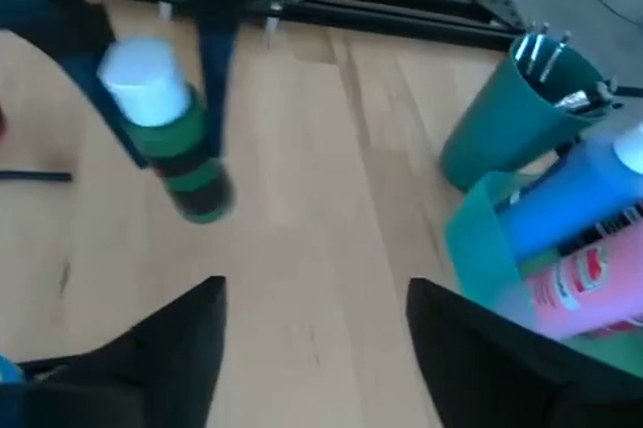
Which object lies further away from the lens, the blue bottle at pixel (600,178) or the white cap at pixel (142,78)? blue bottle
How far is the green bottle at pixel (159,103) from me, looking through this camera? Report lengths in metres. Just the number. 0.159
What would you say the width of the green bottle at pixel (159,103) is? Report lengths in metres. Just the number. 0.031
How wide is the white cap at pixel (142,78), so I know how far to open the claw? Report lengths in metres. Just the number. 0.026
